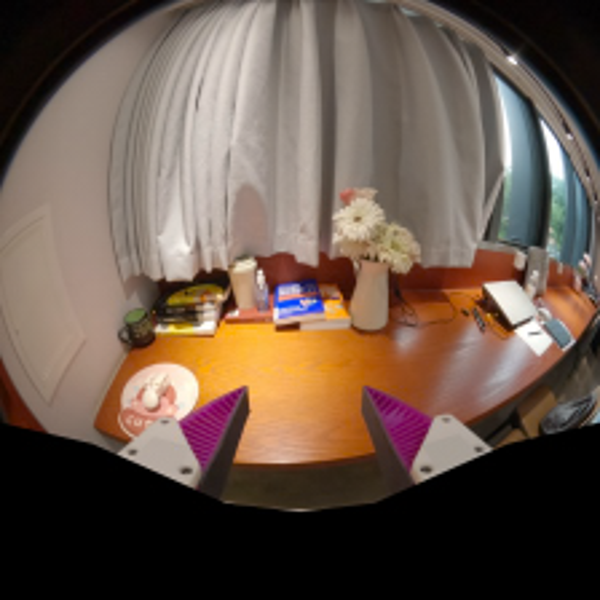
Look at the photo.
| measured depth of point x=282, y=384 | 51 centimetres |
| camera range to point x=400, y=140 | 59 centimetres |
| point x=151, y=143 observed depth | 40 centimetres |
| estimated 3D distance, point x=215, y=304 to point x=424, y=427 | 67 centimetres |
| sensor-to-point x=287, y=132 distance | 57 centimetres |
